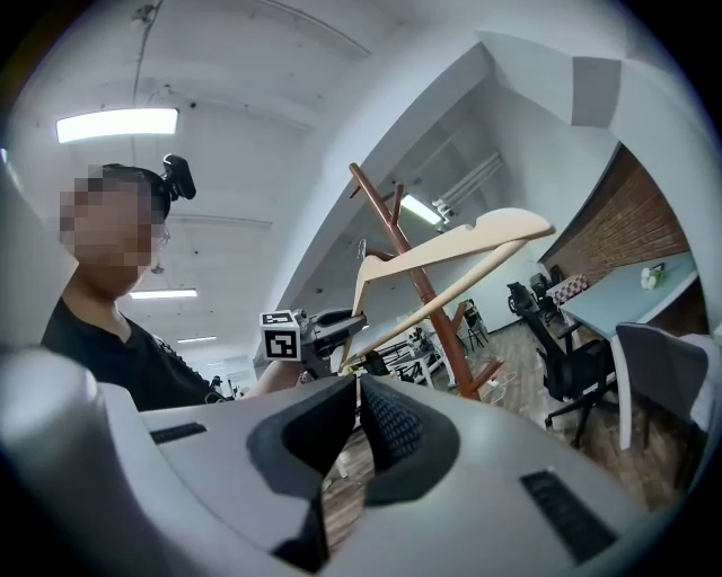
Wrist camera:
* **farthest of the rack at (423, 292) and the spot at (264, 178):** spot at (264, 178)
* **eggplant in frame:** no
